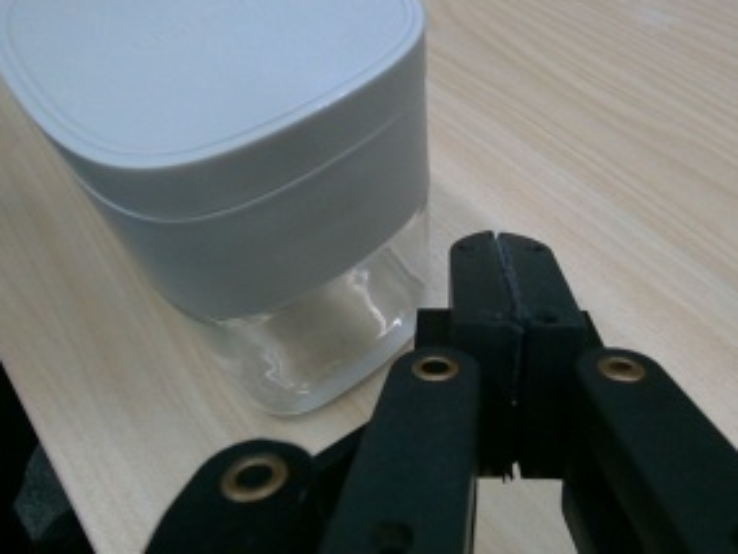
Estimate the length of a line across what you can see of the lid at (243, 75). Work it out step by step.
Real size ≈ 6.7 cm
Edge pixels: (3, 75), (389, 75)
Size in pixels = 389 - 3 = 386 px
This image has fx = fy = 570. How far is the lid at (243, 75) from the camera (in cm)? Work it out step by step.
Distance = focal length · real size / size in pixels = 570 · 6.7 / 386 = 9.9 cm
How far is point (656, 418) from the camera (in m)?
0.060
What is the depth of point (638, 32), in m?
0.307
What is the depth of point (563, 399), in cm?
7.6
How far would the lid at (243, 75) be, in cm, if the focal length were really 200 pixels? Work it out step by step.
Distance = focal length · real size / size in pixels = 200 · 6.7 / 386 = 3.5 cm
